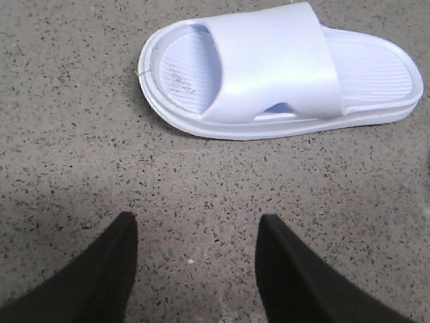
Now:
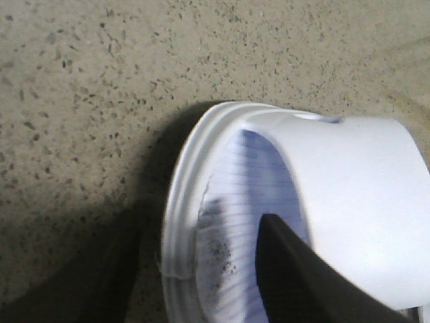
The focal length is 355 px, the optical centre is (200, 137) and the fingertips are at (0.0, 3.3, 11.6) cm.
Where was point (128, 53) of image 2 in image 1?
[130, 10]
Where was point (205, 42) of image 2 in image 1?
[179, 0]
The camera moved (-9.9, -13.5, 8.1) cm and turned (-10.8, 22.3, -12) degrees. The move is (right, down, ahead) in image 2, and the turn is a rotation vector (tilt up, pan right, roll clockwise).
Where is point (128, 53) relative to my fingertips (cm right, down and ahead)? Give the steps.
Match in image 1: (130, 10)
Lens distortion: small
Corrected for the turn = (130, 10) rotated by (10.8, -22.3, 12) degrees = (-4, -135)
Shift in y = -135 − 53 = -188 px
Pixels from centre = -135 − 137 = -272 px
Depth = (focal length × move down − pixels from centre × move ahead) ÷ shift = (355 × (-13.5) − (-272) × 8.1) ÷ (-188) = (-4792.5 − (-2203.2)) ÷ (-188) = -2589.3 ÷ (-188) = 13.8 cm
Right of the camera = (x − centre x) × depth ÷ focal length = (128 − 200) × 13.8 ÷ 355 = -2.8 cm
Down from the camera = (y − centre y) × depth ÷ focal length = (53 − 137) × 13.8 ÷ 355 = -3.3 cm
From the fingertips = (right, down, depth) − fingertips = (-2.8, -3.3, 13.8) − (0.0, 3.3, 11.6) = (-2.8, -6.6, 2.2) cm
Between the fingers? no
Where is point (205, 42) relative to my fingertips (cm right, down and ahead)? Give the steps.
Match in image 1: (179, 0)
Lens distortion: small
Corrected for the turn = (179, 0) rotated by (10.8, -22.3, 12) degrees = (65, -120)
Shift in y = -120 − 42 = -162 px
Pixels from centre = -120 − 137 = -257 px
Depth = (focal length × move down − pixels from centre × move ahead) ÷ shift = (355 × (-13.5) − (-257) × 8.1) ÷ (-162) = (-4792.5 − (-2081.7)) ÷ (-162) = -2710.8 ÷ (-162) = 16.7 cm
Right of the camera = (x − centre x) × depth ÷ focal length = (205 − 200) × 16.7 ÷ 355 = 0.2 cm
Down from the camera = (y − centre y) × depth ÷ focal length = (42 − 137) × 16.7 ÷ 355 = -4.5 cm
From the fingertips = (right, down, depth) − fingertips = (0.2, -4.5, 16.7) − (0.0, 3.3, 11.6) = (0.2, -7.8, 5.1) cm
Between the fingers? no
